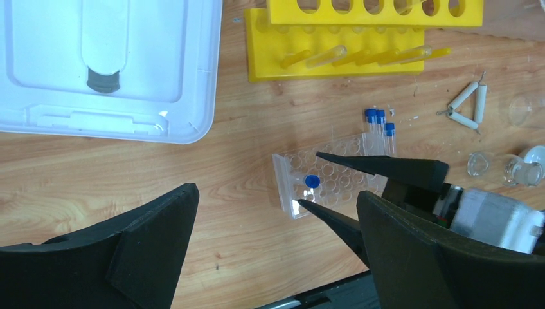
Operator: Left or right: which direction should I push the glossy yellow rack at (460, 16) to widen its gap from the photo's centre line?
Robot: Right
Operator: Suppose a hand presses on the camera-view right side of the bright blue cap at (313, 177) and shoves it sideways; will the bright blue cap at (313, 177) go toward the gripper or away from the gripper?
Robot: Toward the gripper
